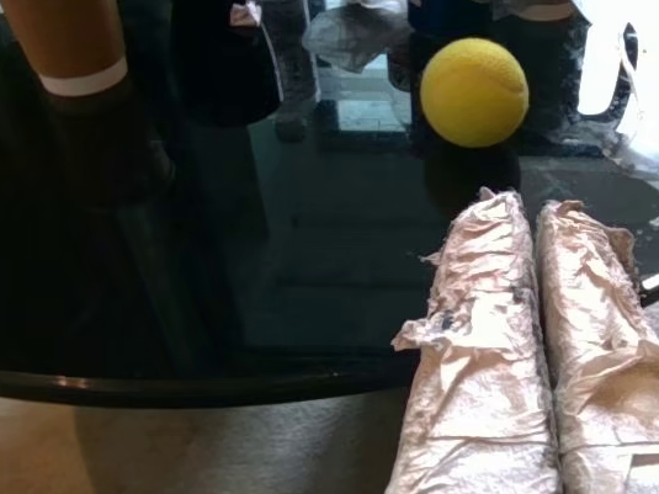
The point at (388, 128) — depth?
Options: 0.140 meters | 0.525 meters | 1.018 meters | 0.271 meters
0.525 meters
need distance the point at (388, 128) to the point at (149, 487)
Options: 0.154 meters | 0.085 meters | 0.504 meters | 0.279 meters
0.504 meters
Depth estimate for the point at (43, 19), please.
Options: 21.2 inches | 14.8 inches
21.2 inches
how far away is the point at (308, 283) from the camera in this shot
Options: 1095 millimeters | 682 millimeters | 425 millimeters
425 millimeters
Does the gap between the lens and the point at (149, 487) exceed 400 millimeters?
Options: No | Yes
Yes
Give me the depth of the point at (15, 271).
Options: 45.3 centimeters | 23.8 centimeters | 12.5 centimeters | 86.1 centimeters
45.3 centimeters
